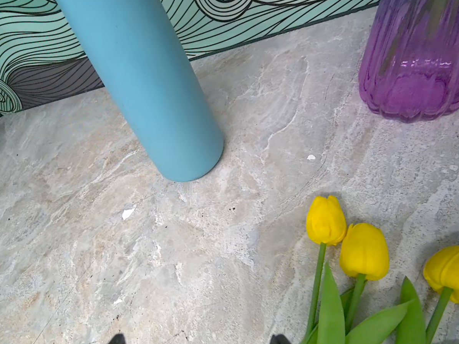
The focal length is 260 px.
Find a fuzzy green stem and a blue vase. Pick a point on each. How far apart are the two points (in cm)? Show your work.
Fuzzy green stem: pixel (447, 291), depth ≈ 19.0 cm
Blue vase: pixel (111, 8), depth ≈ 20.3 cm
Difference in the image plane ≈ 32.4 cm
Depth difference = 20.3 - 19.0 = 1.3 cm
Total distance = √(difference in the image plane² + depth difference²) = √(32.4² + 1.3²) = 32.4 cm
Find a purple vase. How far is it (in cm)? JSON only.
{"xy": [442, 15], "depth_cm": 20.8}
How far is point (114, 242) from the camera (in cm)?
35.7
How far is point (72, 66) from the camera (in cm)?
61.2
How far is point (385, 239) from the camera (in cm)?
21.7
